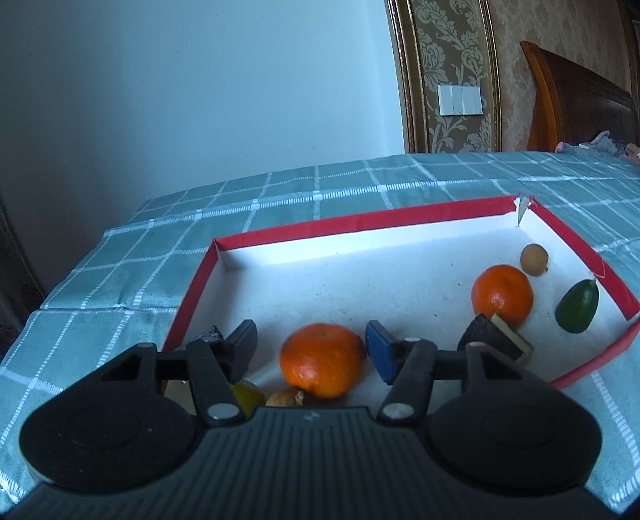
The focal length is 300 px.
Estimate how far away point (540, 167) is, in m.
0.431
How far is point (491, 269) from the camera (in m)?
0.169
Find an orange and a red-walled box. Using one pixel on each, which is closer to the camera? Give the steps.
Orange: at (322, 360), depth ≈ 13.7 cm
Red-walled box: at (279, 233), depth ≈ 26.9 cm
Compare the depths: 13.7 < 26.9
Answer: orange
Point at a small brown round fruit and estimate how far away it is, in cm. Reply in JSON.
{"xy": [533, 259], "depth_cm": 19.2}
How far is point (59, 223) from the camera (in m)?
0.645
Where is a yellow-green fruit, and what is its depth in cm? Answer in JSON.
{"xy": [244, 394], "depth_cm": 13.0}
